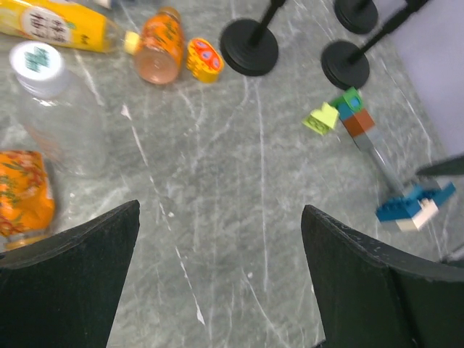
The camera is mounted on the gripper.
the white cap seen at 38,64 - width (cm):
3
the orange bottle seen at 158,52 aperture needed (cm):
7
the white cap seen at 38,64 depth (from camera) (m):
0.18
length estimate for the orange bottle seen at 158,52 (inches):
4
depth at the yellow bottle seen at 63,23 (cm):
36
